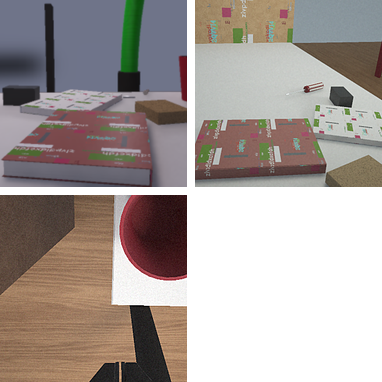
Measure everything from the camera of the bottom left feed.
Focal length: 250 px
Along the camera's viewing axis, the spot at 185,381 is 1332mm out.
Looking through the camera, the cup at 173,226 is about 291mm away.
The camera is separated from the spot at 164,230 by 293mm.
